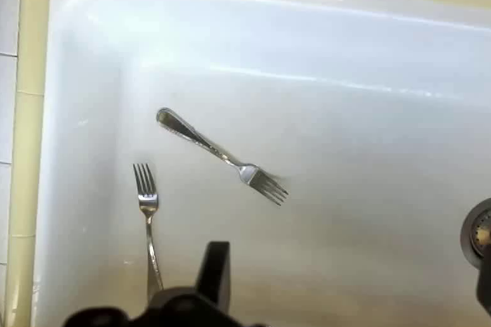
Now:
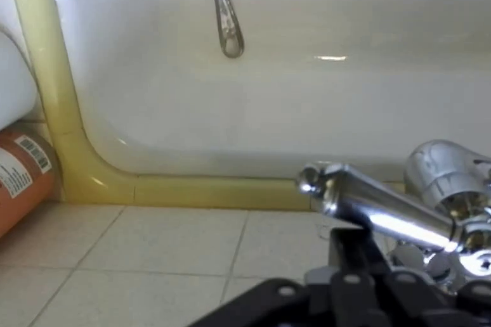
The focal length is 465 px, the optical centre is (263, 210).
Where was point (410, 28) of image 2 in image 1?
[281, 304]
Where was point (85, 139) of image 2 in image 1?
out of view
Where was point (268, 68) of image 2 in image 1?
hidden
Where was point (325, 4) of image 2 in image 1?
hidden
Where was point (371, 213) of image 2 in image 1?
moved
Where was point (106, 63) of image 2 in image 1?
[57, 315]
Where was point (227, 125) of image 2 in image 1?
out of view
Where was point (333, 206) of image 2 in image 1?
moved
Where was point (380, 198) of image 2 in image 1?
moved
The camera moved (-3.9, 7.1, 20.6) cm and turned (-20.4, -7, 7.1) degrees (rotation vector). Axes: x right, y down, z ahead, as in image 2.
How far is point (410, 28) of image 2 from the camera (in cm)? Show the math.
Match in image 1: (281, 304)
Lens distortion: small
Corrected for the turn = (281, 304) rotated by (20.4, 7, -7.1) degrees = (340, 130)
Disparity in y = 130 - 28 = 102 px
Pixels from centre = 130 - 210 = -80 px
Depth = (focal length · move down - pixels from centre · move ahead) / disparity = (465 · 7.1 - (-80) · 20.6) / 102 = (3301.5 - (-1648)) / 102 = 4949.5 / 102 = 48.5 cm
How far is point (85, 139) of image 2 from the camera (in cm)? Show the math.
Match in image 1: out of view, so can't triangulate
Depth by eye ≈ 39.7 cm
